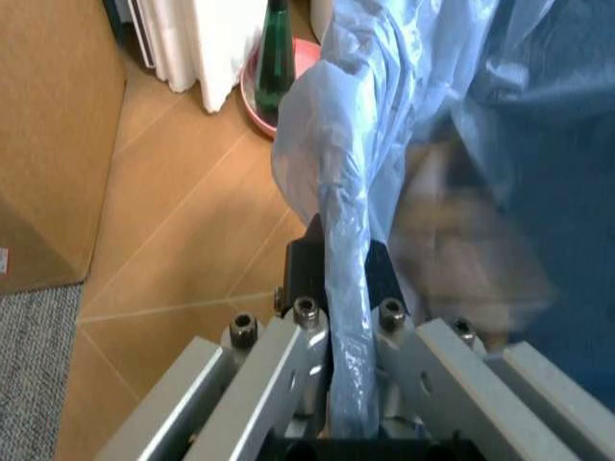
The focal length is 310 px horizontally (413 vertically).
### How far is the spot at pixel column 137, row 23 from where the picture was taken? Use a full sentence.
In camera coordinates, the spot at pixel column 137, row 23 has a depth of 53.1 centimeters.

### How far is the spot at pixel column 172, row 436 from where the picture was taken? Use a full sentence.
In camera coordinates, the spot at pixel column 172, row 436 has a depth of 6.6 centimeters.

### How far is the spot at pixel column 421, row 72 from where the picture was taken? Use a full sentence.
In camera coordinates, the spot at pixel column 421, row 72 has a depth of 13.9 centimeters.

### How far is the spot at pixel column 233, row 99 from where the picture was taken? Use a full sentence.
In camera coordinates, the spot at pixel column 233, row 99 has a depth of 60.2 centimeters.

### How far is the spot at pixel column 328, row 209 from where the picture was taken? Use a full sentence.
In camera coordinates, the spot at pixel column 328, row 209 has a depth of 10.0 centimeters.

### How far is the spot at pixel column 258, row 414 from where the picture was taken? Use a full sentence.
In camera coordinates, the spot at pixel column 258, row 414 has a depth of 6.5 centimeters.

